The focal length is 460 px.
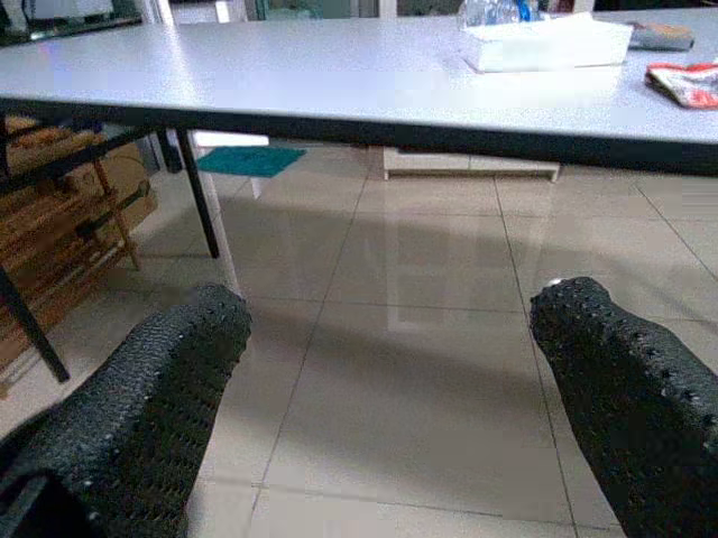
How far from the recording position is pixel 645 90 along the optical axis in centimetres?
39.4

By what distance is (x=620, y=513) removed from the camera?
0.074 m

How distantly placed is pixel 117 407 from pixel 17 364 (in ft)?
4.761

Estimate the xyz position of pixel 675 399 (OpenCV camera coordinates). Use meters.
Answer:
(0.044, 0.019, 0.062)

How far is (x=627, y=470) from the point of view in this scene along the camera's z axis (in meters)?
0.071

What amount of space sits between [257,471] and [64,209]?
1053 millimetres

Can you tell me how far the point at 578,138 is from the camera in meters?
0.336

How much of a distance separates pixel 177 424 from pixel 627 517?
0.240 feet

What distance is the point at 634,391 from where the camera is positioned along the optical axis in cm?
7.0

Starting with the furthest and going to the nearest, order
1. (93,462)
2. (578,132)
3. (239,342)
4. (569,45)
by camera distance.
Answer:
(569,45) > (578,132) > (239,342) > (93,462)

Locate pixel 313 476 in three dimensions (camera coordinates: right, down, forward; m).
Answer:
(-0.084, 0.403, 0.856)

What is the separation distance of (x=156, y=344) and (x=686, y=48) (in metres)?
0.625

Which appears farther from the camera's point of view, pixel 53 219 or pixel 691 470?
pixel 53 219

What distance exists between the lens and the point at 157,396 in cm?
6.6

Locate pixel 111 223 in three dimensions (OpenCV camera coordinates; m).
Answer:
(-0.867, -0.144, 1.588)

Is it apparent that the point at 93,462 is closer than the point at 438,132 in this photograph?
Yes

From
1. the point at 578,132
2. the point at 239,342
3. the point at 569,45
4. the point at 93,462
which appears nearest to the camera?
the point at 93,462

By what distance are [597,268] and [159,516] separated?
4.560 ft

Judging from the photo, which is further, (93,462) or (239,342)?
(239,342)

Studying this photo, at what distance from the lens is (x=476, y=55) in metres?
0.486

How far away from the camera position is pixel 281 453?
0.901m

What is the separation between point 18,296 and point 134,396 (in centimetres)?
127.6

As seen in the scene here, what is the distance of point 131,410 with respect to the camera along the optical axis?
6.2cm
